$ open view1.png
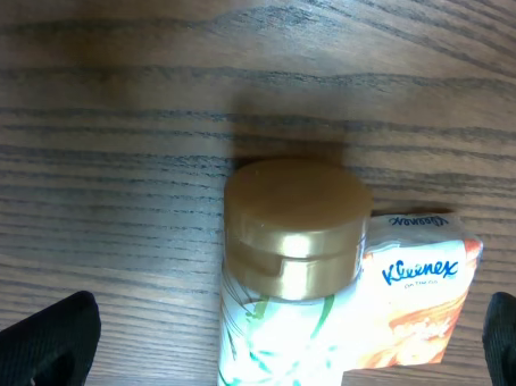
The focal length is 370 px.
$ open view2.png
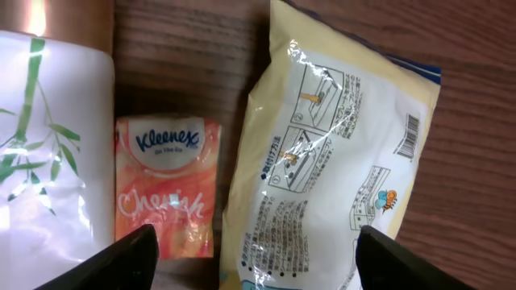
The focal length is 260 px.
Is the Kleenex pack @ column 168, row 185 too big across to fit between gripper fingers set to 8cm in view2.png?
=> no
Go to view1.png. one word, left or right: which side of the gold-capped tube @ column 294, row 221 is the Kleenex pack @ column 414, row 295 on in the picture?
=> right
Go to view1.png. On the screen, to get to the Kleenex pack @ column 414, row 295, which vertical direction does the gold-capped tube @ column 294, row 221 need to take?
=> down
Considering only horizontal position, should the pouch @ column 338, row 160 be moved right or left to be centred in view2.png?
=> left
